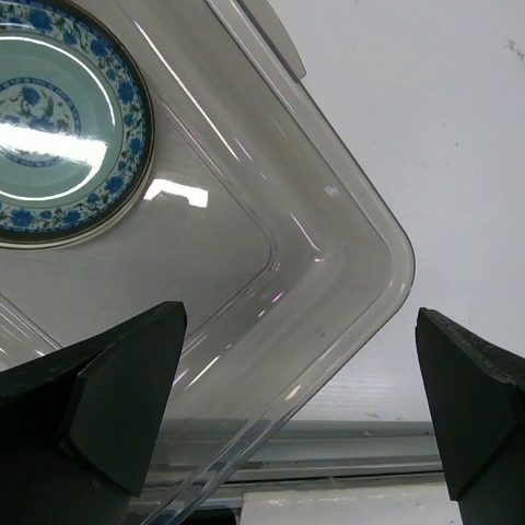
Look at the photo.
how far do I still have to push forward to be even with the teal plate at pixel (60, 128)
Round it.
6in

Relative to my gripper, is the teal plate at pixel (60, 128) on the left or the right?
Left

